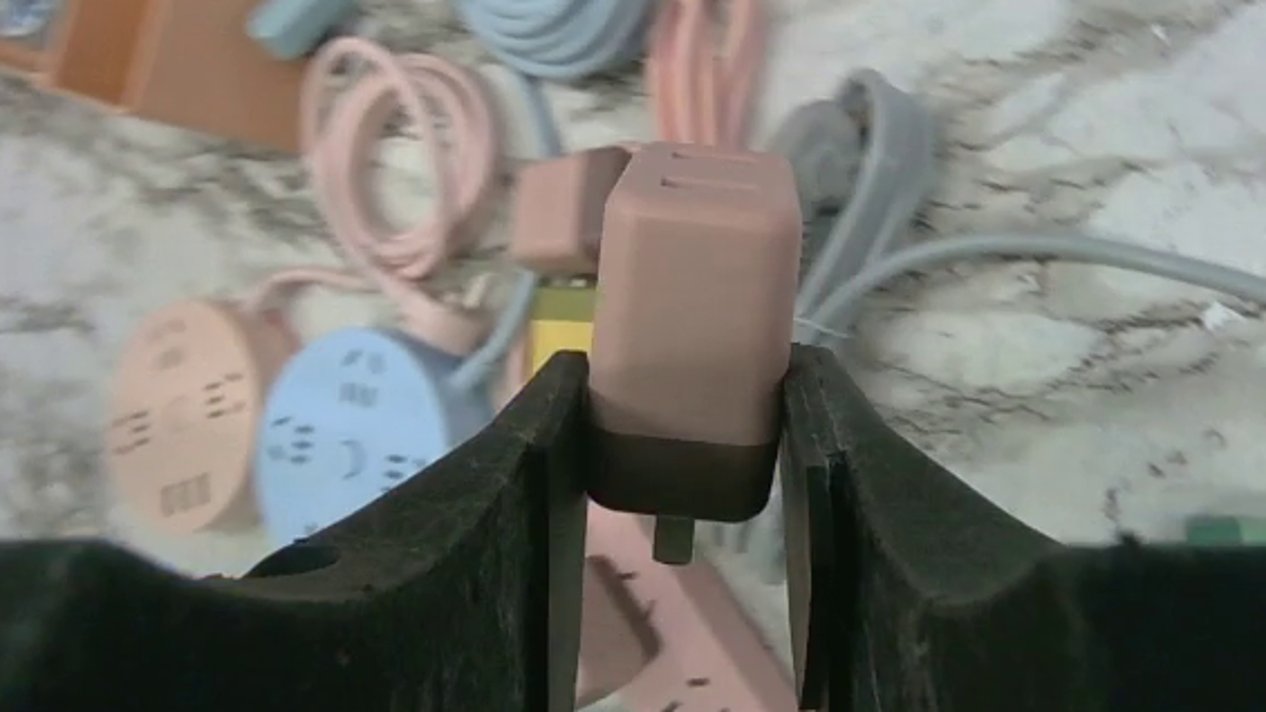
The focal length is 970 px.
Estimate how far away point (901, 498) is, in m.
0.087
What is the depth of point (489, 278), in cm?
40.5
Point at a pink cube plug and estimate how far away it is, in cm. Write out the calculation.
Location: (689, 298)
Endpoints: (673, 516), (711, 149)
Span in the image = sqrt((711 - 673)^2 + (516 - 149)^2) = 369 px
Actual span ≈ 5.1 cm
Depth = focal length * actual span / span in the image = 970 * 5.1 / 369 = 13.4 cm
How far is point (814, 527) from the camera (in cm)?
10.0
